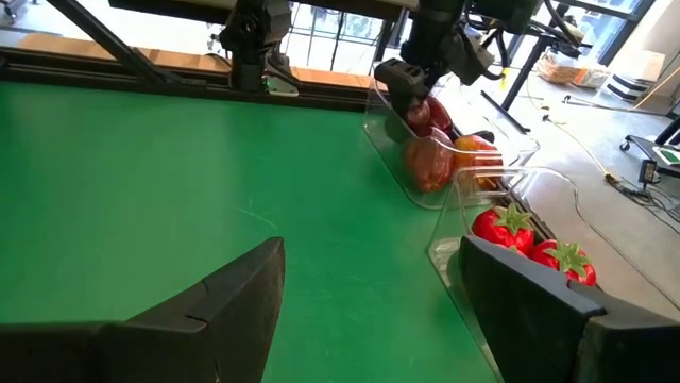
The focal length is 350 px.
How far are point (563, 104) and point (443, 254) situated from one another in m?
4.34

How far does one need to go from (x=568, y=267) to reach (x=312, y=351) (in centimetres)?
26.9

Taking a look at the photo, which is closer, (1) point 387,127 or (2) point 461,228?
(2) point 461,228

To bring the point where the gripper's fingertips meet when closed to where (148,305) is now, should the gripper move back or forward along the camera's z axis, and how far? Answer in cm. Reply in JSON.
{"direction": "forward", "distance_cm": 17.9}

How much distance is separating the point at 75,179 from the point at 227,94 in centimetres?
26.9

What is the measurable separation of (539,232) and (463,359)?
177 millimetres

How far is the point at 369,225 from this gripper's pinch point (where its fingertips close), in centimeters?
31.8

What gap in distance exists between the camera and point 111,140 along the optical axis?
436 mm

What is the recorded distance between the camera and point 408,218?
0.45m

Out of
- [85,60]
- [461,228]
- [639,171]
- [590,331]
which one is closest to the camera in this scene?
[590,331]

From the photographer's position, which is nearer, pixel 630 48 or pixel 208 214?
pixel 208 214

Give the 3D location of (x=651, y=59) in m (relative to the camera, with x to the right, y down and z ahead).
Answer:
(3.894, -1.691, 4.350)

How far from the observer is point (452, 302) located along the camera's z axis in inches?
14.31

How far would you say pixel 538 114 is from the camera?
11.341 feet

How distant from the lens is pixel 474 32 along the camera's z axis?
1.392 ft

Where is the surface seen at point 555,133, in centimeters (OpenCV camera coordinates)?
(195.0, -54.5, 319.0)

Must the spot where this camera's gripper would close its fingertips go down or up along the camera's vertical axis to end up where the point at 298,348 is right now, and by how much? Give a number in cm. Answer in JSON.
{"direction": "down", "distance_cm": 11.3}

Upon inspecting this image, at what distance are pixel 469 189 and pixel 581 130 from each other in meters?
3.69

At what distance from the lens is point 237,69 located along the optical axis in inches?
21.87

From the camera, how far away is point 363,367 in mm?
291

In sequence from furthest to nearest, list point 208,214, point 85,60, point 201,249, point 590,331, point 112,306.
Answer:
point 85,60 → point 208,214 → point 201,249 → point 112,306 → point 590,331

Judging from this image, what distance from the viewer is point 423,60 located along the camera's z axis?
0.45 m

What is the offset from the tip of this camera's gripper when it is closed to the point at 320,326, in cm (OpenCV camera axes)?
(-3.3, 10.2, 20.1)

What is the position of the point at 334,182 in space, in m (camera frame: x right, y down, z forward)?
(-0.015, -0.013, 0.474)

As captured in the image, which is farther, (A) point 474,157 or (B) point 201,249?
(A) point 474,157

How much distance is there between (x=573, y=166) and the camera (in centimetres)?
274.5

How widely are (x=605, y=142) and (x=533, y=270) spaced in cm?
411.2
